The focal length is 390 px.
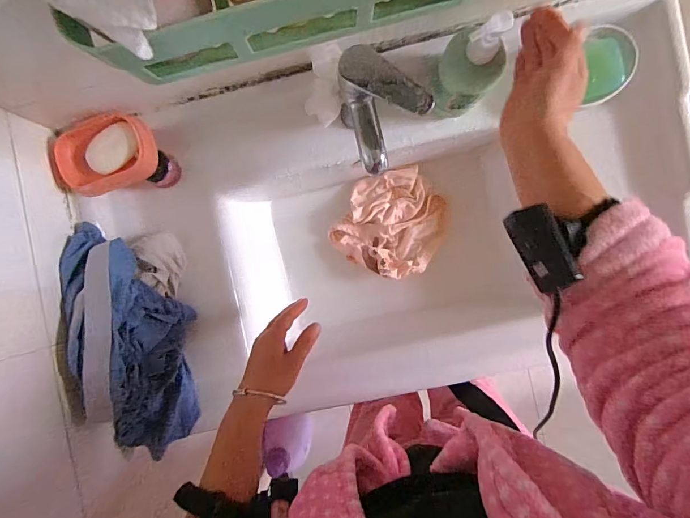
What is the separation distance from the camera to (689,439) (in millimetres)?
230

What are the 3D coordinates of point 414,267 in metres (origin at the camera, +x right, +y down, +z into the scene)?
(0.113, 0.014, 0.641)

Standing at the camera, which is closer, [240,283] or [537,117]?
[537,117]

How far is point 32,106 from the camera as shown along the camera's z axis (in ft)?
1.579

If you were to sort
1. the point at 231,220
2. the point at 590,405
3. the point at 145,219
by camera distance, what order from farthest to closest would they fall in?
the point at 231,220, the point at 145,219, the point at 590,405

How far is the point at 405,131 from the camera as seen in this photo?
1.836 ft

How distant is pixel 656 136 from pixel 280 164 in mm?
509

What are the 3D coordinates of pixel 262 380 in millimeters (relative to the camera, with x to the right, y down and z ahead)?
(-95, 138, 440)

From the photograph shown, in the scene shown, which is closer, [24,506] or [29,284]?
[24,506]

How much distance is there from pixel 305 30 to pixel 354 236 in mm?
406

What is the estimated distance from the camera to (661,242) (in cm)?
30.1

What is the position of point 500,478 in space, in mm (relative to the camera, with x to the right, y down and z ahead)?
(95, 135, 243)

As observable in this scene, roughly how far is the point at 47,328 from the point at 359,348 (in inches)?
16.77

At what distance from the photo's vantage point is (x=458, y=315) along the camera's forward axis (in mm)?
629

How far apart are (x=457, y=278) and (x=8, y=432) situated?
0.608 meters

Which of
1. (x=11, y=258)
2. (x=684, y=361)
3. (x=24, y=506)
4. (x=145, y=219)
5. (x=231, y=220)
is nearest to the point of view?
(x=684, y=361)

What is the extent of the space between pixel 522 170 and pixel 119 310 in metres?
0.489

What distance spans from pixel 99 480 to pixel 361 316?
0.419 metres

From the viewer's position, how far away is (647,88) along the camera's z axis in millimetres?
518

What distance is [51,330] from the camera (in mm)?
463

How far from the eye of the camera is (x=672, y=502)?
0.757 ft

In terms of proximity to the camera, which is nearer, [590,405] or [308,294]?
[590,405]

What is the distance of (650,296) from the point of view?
28.9 centimetres
